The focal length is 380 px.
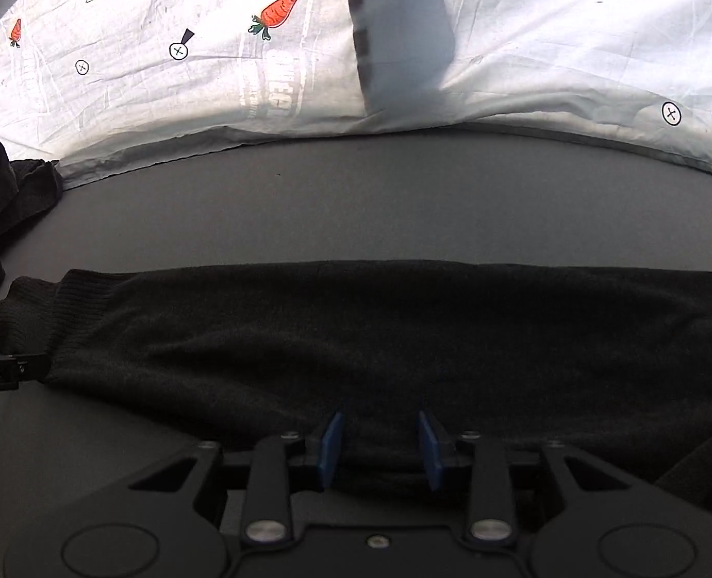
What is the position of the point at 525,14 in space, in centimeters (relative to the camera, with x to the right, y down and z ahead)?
(14.6, -25.7, 25.9)

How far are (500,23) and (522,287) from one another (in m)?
0.26

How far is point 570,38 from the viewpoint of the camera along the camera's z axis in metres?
0.27

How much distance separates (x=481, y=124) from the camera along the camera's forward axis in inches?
13.74

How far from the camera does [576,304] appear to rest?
18.2 centimetres

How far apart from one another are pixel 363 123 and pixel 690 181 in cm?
34.9

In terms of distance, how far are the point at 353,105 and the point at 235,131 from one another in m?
0.14

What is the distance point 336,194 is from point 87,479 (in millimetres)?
271

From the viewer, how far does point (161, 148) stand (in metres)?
0.44

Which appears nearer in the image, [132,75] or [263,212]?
[263,212]

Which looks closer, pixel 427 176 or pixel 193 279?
pixel 193 279

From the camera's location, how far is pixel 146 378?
0.19m

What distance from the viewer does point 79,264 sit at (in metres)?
0.32

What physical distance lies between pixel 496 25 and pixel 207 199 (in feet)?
1.03

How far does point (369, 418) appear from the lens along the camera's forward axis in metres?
0.17

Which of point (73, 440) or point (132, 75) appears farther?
point (132, 75)

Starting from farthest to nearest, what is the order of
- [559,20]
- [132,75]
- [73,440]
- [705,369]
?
[132,75] > [559,20] > [73,440] > [705,369]

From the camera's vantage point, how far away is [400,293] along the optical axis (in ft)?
0.69

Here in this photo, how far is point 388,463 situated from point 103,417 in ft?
0.58

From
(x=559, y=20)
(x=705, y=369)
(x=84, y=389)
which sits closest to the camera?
(x=705, y=369)

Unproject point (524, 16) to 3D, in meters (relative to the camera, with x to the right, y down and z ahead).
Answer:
(0.145, -0.255, 0.261)

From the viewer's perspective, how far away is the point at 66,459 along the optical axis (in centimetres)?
17.3

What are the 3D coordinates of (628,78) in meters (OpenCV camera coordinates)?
(0.273, -0.230, 0.279)
